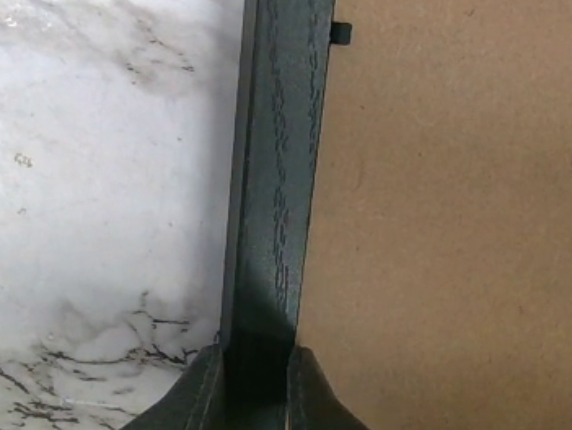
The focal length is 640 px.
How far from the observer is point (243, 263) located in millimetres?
138

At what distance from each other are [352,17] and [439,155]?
0.036m

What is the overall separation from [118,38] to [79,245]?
1.76 inches

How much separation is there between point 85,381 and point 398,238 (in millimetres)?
82

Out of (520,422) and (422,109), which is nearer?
(422,109)

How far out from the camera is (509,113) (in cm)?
14.8

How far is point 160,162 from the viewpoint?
5.56 inches

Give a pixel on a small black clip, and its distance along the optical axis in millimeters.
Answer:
[343,33], 135 millimeters

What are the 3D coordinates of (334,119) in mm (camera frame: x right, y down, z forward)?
(10, -20, 140)

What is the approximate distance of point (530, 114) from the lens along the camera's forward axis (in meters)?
0.149

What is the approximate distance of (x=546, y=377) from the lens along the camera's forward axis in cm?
16.8

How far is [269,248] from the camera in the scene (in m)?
0.139

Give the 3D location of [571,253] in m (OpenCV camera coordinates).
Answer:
(0.072, 0.010, 0.160)

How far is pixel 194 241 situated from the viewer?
0.147m

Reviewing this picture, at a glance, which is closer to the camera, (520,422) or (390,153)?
(390,153)

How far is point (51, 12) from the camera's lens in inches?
5.09

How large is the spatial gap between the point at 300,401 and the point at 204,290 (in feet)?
0.172
